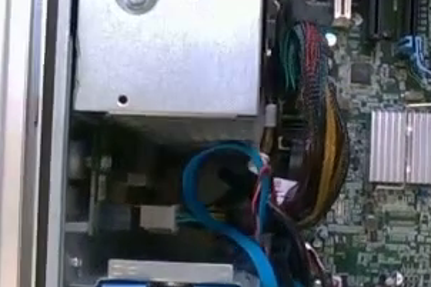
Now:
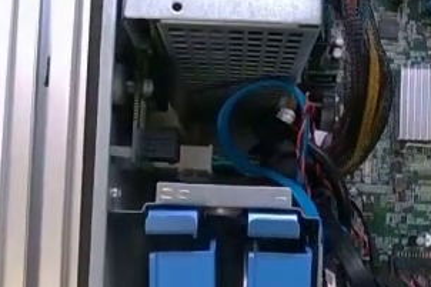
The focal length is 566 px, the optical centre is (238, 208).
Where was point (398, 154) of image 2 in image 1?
[370, 196]
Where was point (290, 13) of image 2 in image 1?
[228, 105]
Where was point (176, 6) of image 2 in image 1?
[122, 99]
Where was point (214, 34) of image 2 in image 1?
[162, 120]
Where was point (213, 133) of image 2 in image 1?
[180, 189]
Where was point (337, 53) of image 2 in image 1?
hidden
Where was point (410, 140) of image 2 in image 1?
[380, 182]
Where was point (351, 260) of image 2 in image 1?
out of view
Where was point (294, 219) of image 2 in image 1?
out of view
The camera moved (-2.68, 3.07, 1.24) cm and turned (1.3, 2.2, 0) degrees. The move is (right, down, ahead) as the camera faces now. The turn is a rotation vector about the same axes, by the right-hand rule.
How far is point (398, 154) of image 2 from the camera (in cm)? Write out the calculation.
Match in image 1: (370, 196)
Lens distortion: small
Without the rotation = (370, 196) rotated by (-1.3, -2.2, 0) degrees = (347, 209)
Shift in y = 209 - 154 = 55 px
Pixels from centre = 209 - 208 = 1 px
Depth = (focal length × move down - pixels from centre × move ahead) / shift = (566 × 3.07 - 1 × 1.24) / 55 = (1737.62 - 1.24) / 55 = 1736.38 / 55 = 31.6 cm
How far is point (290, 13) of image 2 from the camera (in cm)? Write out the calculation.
Match in image 1: (228, 105)
Lens distortion: small
Without the rotation = (228, 105) rotated by (-1.3, -2.2, 0) degrees = (206, 118)
Shift in y = 118 - 13 = 105 px
Pixels from centre = 118 - 208 = -90 px
Depth = (focal length × move down - pixels from centre × move ahead) / shift = (566 × 3.07 - (-90) × 1.24) / 105 = (1737.62 - (-111.6)) / 105 = 1849.22 / 105 = 17.6 cm
